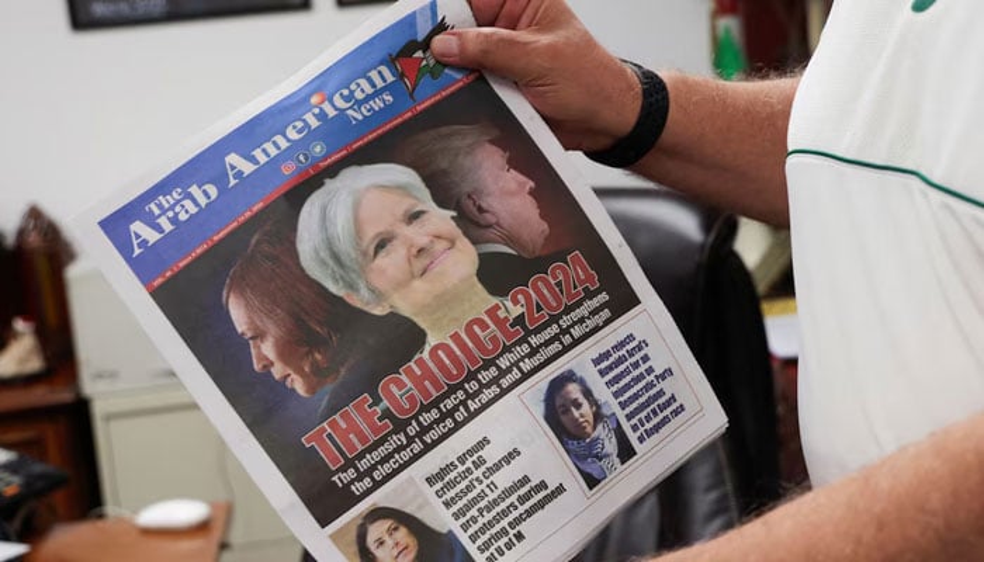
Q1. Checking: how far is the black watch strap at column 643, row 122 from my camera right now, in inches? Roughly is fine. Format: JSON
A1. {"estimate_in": 43}

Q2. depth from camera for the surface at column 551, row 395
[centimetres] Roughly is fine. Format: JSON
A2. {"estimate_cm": 95}

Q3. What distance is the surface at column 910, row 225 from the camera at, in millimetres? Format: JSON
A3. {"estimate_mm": 820}

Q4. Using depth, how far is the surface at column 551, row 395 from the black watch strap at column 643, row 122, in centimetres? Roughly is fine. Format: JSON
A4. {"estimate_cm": 24}

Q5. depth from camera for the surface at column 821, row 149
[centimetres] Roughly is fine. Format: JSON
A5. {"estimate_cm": 85}

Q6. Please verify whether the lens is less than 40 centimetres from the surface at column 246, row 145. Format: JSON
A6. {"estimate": false}

